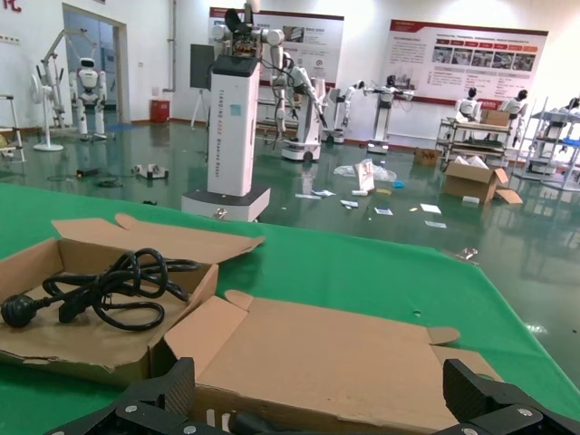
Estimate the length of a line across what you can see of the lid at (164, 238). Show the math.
Physical size ≈ 31.0 cm
Edges: (57, 221), (246, 252)
Size in the image = √((246 − 57)² + (252 − 221)²) = 192 px
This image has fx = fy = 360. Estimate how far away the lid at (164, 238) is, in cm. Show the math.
Depth = focal length × physical size / size in the image = 360 × 31.0 / 192 = 58.1 cm
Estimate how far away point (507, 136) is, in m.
5.650
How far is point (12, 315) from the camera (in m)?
0.389
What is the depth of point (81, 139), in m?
5.363
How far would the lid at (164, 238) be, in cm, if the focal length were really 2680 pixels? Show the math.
Depth = focal length × physical size / size in the image = 2680 × 31.0 / 192 = 432.7 cm
